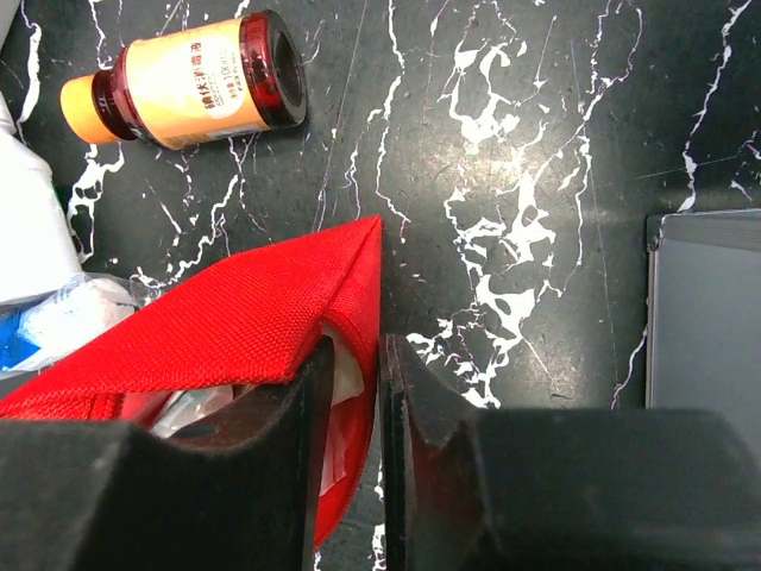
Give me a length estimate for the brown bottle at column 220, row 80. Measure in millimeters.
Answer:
Around 103 mm, longest side.
